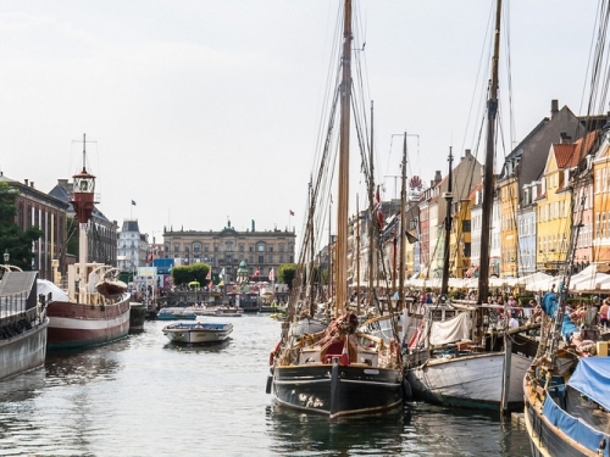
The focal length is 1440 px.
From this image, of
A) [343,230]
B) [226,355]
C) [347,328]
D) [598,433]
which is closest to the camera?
[598,433]

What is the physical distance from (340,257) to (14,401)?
75.3ft

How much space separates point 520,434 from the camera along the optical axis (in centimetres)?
3337

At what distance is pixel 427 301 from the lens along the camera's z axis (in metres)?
68.5

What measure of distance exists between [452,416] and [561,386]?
28.0 ft

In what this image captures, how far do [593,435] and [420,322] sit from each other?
1130 inches

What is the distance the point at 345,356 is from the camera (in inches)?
1466

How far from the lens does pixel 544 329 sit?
117 feet

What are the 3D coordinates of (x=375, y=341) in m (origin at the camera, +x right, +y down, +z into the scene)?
(2.09, 3.39, 43.10)

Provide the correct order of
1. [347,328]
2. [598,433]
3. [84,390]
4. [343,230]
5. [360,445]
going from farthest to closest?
[343,230]
[84,390]
[347,328]
[360,445]
[598,433]

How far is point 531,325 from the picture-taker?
36.9 metres

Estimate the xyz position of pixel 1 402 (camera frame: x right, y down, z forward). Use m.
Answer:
(-8.74, 5.04, 41.03)

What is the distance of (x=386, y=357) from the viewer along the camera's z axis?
4057 cm

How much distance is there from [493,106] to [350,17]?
12.6m

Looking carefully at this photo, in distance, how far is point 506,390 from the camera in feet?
120

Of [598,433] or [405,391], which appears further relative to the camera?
[405,391]

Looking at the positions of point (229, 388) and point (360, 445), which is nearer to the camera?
point (360, 445)

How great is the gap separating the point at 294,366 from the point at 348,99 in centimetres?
1782

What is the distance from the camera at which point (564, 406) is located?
92.0 ft

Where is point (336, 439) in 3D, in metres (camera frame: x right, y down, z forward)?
(0.71, 4.85, 33.13)

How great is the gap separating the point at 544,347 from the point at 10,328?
75.5 feet

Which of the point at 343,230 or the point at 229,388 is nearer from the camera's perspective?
the point at 229,388

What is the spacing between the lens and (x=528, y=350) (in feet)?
130
